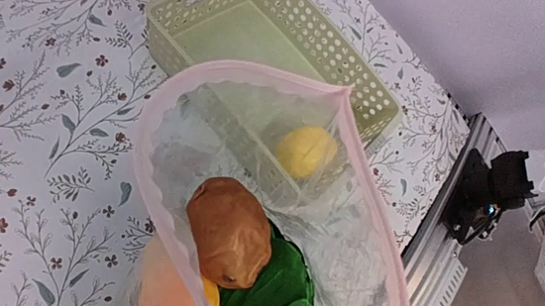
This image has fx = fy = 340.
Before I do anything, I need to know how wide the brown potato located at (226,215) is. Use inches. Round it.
Close to 2 inches.
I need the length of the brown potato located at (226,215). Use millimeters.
It's about 82 millimeters long.
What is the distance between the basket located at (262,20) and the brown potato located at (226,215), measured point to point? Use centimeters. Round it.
It comes to 37 centimeters.
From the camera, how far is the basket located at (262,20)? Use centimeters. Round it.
It's 47 centimeters away.
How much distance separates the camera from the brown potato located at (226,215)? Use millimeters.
About 222 millimeters.
